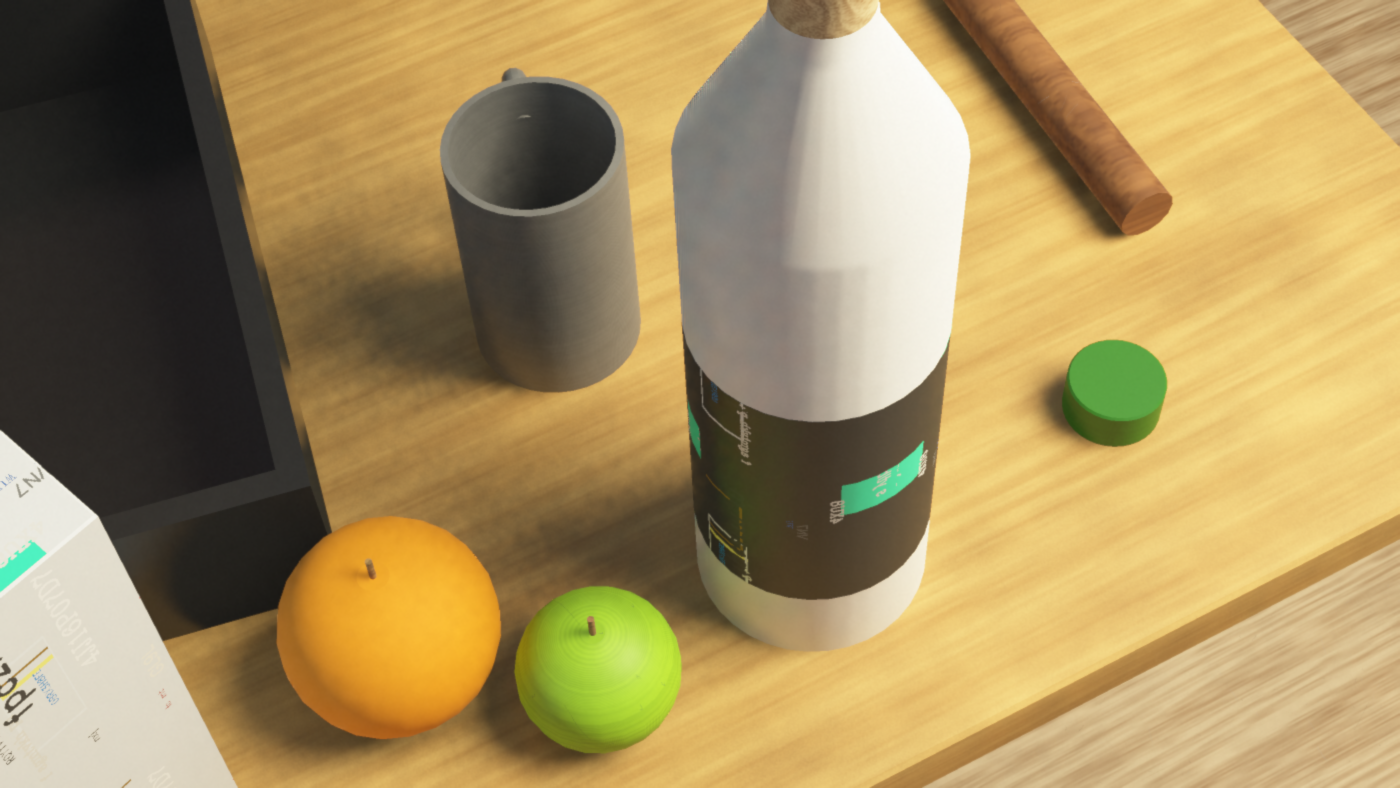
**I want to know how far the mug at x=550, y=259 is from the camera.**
31 in.

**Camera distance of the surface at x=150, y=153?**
37 in.

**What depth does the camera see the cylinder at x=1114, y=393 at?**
33 in.

